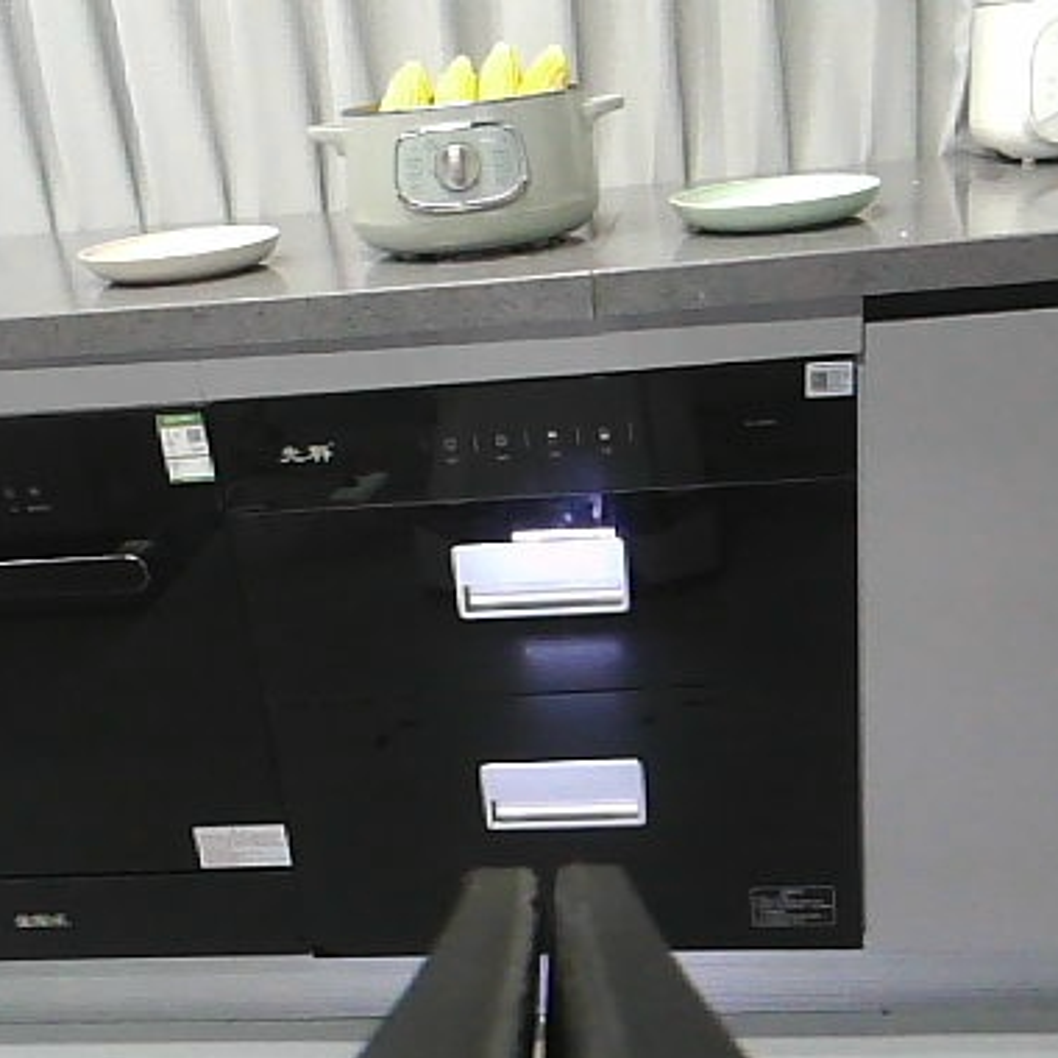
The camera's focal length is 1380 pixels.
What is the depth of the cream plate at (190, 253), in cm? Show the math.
Real span ≈ 17.4 cm
Edge pixels: (88, 266), (273, 243)
Apparent span = √((273 - 88)² + (266 - 243)²) = 186 px
Depth = focal length × real span / apparent span = 1380 × 17.4 / 186 = 129.1 cm
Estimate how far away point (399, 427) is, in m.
1.243
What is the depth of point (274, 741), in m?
1.395
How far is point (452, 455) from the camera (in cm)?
125.0
